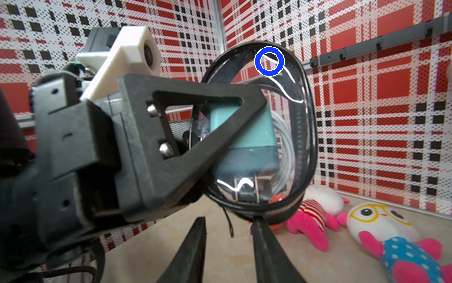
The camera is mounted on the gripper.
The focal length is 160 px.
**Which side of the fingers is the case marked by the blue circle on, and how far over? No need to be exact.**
Right 27 mm

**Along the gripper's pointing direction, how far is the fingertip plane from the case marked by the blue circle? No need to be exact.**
Around 57 mm

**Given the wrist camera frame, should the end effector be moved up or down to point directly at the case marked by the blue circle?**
Up

